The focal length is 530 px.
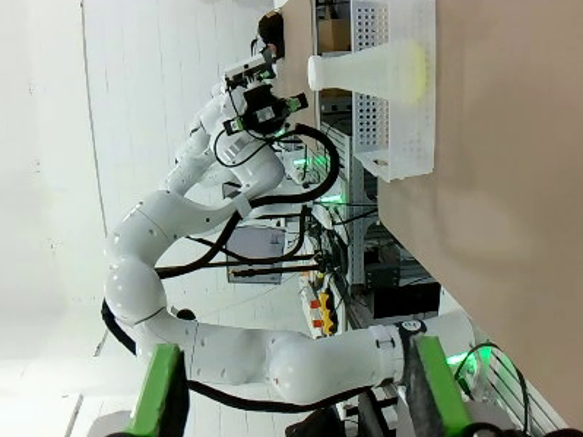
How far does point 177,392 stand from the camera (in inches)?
4.95

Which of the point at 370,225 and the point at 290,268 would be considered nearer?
the point at 370,225

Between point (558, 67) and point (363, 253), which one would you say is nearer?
point (558, 67)

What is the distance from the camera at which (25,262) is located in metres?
4.634

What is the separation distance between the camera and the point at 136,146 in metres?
4.546

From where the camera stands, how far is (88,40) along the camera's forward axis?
13.744 feet

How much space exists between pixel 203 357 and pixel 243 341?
0.258ft

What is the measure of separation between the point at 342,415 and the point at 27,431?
7.897ft

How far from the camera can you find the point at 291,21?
204.6cm

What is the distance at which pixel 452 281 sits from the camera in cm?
73.8

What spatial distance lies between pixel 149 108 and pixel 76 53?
83.3 cm

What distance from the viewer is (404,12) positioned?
69.0cm

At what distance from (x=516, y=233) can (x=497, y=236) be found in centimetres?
4.4

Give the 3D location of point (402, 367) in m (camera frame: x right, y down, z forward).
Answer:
(0.203, 0.270, 0.921)

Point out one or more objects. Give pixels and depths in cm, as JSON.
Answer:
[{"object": "yellow solutions", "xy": [415, 69], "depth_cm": 72.4}, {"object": "basket", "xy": [405, 110], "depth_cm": 74.2}]

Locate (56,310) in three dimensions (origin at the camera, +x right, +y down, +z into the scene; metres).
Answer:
(-2.355, 0.924, 4.890)

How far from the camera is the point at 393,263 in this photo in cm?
217.7

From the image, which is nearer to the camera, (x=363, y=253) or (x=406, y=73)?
(x=406, y=73)
